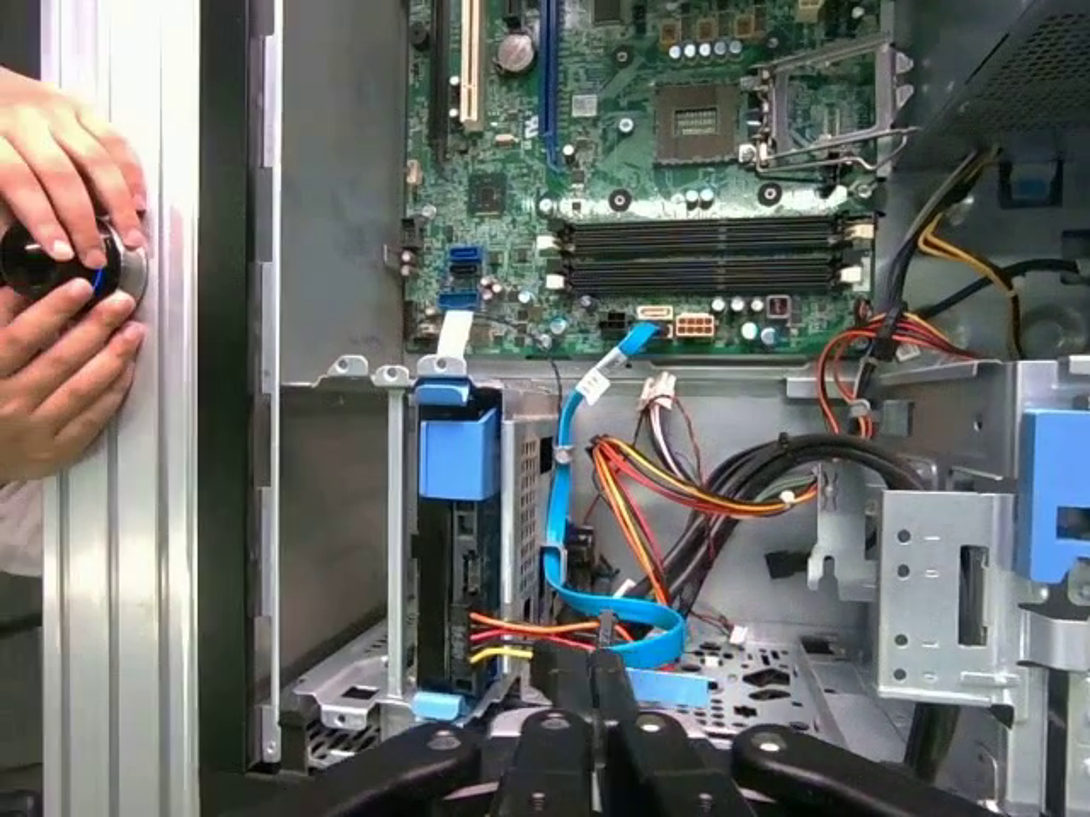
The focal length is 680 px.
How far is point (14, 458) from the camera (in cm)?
41.1
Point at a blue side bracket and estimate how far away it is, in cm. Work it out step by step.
Location: (1053, 446)
Opposite edges: (1052, 411), (1052, 582)
Size in the image = 582 - 411 = 171 px
True size ~ 4.5 cm
Depth = focal length * true size / size in the image = 680 * 4.5 / 171 = 17.9 cm
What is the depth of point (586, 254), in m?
0.347
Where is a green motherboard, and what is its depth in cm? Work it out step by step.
Location: (573, 217)
Opposite edges: (407, 178), (857, 178)
Size in the image = 857 - 407 = 450 px
True size ~ 23.0 cm
Depth = focal length * true size / size in the image = 680 * 23.0 / 450 = 34.8 cm
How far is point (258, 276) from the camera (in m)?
0.225
